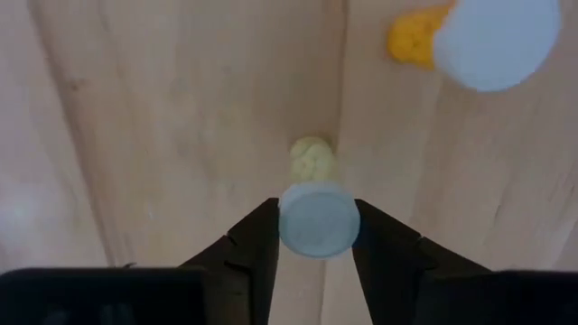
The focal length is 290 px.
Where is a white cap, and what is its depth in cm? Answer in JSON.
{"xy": [320, 218], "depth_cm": 9.5}
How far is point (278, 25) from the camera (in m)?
0.133
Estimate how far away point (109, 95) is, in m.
0.145
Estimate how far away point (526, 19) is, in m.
0.074
